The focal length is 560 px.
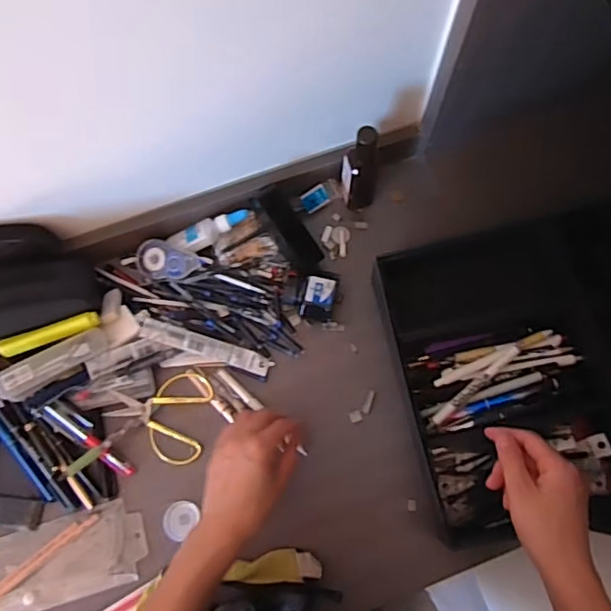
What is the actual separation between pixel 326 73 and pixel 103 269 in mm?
356

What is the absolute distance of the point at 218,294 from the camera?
673 millimetres

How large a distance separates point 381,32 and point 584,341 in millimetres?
390

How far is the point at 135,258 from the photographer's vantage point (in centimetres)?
69.1

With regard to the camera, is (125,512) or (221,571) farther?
(125,512)

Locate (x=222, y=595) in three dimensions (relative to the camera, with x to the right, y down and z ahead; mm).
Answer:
(-80, 283, 545)

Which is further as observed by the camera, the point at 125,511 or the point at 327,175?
the point at 327,175

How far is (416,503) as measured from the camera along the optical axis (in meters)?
0.62

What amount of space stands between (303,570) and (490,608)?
0.80 metres

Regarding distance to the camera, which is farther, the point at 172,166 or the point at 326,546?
the point at 172,166

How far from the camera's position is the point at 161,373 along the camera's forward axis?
657mm

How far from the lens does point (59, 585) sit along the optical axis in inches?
23.65

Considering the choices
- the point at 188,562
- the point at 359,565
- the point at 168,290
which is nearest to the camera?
the point at 188,562

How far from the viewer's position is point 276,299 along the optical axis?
2.216 feet

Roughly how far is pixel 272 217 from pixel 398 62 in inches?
8.57

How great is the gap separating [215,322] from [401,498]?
292 mm

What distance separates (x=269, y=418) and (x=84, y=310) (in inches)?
9.66

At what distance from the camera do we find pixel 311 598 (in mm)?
567

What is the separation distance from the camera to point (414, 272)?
2.176 feet

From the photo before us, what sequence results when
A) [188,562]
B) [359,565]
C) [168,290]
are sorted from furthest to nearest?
[168,290] → [359,565] → [188,562]

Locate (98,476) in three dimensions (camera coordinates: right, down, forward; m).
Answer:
(-0.231, 0.191, 0.623)

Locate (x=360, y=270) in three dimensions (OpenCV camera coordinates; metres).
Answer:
(0.069, -0.043, 0.701)

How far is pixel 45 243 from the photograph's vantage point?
0.62 meters
